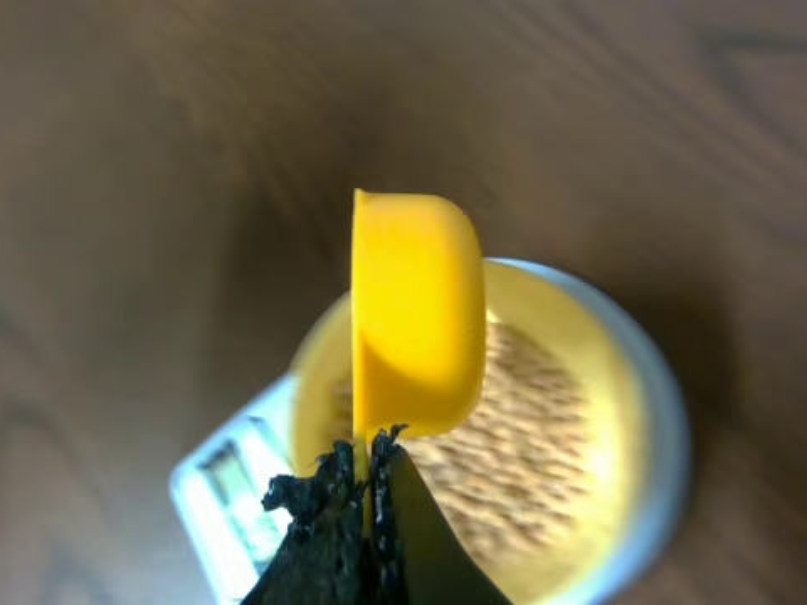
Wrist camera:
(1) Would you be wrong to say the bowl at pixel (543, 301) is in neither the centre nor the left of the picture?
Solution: no
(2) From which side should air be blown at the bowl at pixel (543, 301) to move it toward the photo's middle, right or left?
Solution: right
